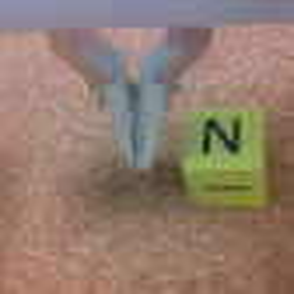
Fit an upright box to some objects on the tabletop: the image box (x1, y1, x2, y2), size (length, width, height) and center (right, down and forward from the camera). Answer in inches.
yellow letter cube: [182, 108, 266, 206]; [1.3, 1.1, 1.8]; [1.5, 0.3, 6.6] in

